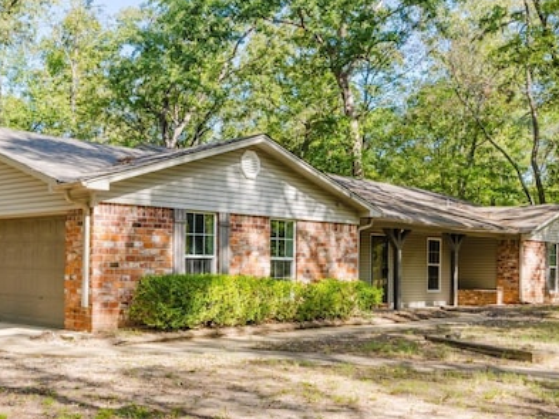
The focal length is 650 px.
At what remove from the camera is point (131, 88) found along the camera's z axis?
3101cm

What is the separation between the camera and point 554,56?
88.2ft

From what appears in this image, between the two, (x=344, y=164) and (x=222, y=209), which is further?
(x=344, y=164)

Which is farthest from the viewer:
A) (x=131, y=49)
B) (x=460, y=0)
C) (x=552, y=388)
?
(x=131, y=49)

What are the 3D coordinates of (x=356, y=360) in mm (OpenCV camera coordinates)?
(1055, 2075, 8948)

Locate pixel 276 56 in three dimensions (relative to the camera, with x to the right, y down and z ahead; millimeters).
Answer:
(-150, -7292, 31576)

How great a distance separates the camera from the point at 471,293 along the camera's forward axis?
22.0 metres

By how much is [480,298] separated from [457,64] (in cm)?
1381

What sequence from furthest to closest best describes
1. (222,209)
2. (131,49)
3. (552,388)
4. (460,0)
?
(131,49) > (460,0) > (222,209) > (552,388)

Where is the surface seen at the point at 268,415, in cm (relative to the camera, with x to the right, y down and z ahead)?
(-10, 179, 561)

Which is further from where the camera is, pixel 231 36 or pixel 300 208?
pixel 231 36

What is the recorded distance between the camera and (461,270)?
22946 mm

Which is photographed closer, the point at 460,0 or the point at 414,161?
the point at 460,0

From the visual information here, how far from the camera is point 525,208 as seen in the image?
83.6 feet

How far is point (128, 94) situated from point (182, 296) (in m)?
21.5

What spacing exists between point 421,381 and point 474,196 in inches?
1095

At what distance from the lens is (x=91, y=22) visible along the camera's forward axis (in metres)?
34.1

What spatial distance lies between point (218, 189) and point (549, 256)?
598 inches

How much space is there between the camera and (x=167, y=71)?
95.0 feet

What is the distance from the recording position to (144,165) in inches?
452

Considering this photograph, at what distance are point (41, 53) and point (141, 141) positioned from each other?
23.9ft

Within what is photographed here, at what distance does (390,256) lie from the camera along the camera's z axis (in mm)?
19295

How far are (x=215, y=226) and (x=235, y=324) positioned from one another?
207 cm
